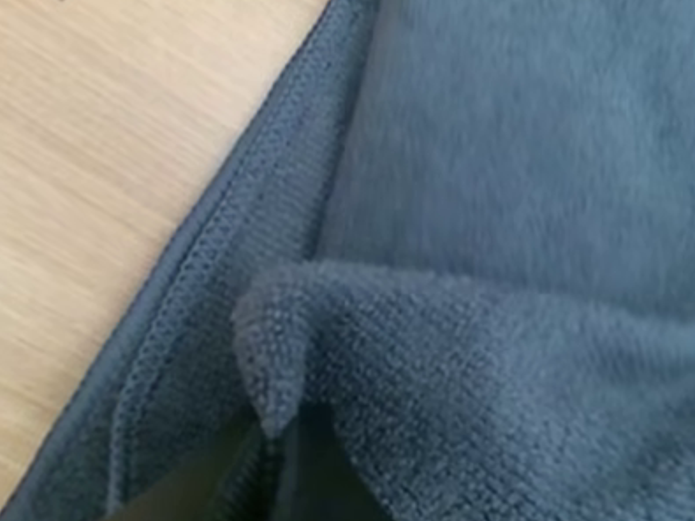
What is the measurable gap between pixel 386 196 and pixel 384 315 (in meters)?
0.028

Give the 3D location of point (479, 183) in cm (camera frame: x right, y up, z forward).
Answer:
(3.0, 1.8, 15.7)

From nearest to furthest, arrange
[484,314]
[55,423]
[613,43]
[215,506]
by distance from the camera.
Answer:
[215,506] → [55,423] → [484,314] → [613,43]

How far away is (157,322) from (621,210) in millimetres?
112

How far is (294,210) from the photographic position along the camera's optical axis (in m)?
0.149

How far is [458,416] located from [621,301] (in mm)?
54

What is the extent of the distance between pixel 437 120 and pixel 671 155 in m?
0.065

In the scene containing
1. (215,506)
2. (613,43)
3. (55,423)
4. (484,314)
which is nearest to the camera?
(215,506)

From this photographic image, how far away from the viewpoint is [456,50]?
6.46 inches

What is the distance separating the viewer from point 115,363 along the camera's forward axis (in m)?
0.130

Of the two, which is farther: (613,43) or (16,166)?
(613,43)

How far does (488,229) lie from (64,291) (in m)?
0.091

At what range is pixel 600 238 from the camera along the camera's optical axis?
0.162 meters

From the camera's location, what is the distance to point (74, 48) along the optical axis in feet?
0.474

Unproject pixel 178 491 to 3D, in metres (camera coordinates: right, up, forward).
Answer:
(-0.021, -0.029, 0.085)

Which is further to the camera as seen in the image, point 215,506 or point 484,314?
point 484,314

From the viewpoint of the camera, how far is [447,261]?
0.151m

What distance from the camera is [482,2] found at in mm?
170

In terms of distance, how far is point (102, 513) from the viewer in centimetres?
12.1

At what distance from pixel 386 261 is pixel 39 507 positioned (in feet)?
0.266

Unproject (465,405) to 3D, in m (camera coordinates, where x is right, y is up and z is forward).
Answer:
(0.023, -0.029, 0.136)

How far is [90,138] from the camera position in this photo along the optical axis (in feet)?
0.463

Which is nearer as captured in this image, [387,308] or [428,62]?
[387,308]
